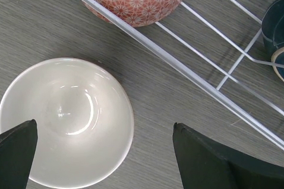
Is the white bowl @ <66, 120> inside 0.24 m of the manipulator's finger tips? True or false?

true

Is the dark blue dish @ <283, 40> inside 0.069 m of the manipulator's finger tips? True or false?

false

